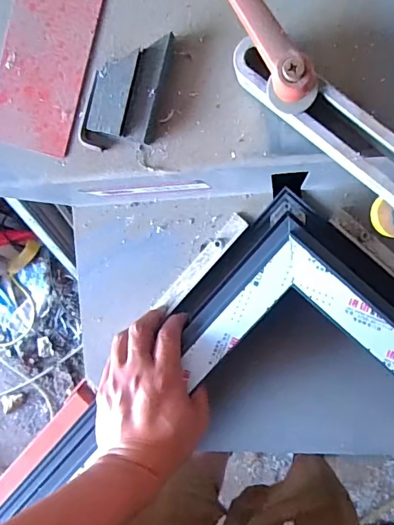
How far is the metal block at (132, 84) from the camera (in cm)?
30.6
